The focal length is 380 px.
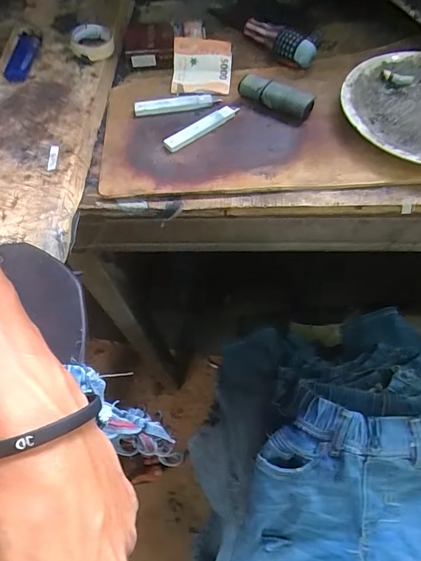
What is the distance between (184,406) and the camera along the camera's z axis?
3.493 ft

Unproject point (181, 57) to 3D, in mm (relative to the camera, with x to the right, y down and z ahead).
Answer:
(-34, -260, 446)

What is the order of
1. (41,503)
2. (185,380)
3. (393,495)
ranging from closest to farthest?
(41,503) < (393,495) < (185,380)

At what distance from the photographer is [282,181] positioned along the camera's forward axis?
364 millimetres

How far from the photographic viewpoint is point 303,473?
0.455m

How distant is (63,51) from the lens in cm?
43.7

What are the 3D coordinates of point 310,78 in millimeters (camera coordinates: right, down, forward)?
(120, -243, 458)

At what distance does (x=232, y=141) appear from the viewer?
394 mm

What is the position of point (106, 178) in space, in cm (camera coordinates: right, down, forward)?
(-10.2, -10.0, 37.4)

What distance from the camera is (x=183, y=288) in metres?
1.118

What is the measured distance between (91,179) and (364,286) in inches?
34.60

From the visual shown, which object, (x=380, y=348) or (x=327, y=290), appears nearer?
(x=380, y=348)

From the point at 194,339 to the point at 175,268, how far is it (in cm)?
21.9

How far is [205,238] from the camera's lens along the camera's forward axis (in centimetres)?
41.8

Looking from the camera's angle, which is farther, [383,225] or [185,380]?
[185,380]

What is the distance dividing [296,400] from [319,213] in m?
0.241

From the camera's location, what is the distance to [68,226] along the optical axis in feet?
1.108

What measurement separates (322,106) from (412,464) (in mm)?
430

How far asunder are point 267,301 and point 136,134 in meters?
0.784

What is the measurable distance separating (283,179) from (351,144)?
8.7cm

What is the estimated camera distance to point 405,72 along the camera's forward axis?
1.386 feet

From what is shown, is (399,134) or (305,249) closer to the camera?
(399,134)

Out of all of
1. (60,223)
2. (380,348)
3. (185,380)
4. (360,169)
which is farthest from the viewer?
(185,380)
